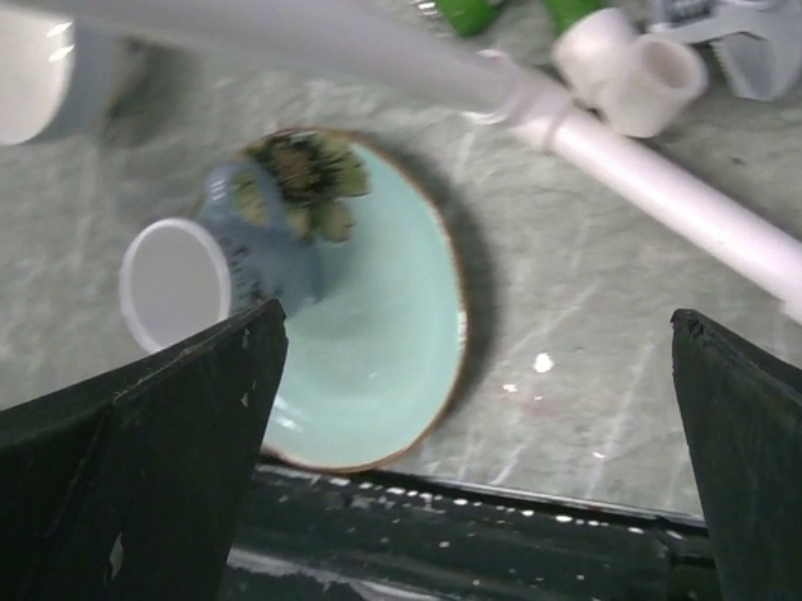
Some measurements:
### Compared with panning right, does panning the camera left carry more or less chance of the white bowl located at x=40, y=71 blocking the middle of the view? Return JSON.
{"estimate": "more"}

### If this photo were mirrored left to right, would the white bowl located at x=40, y=71 end up on the left half? Return JSON.
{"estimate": "no"}

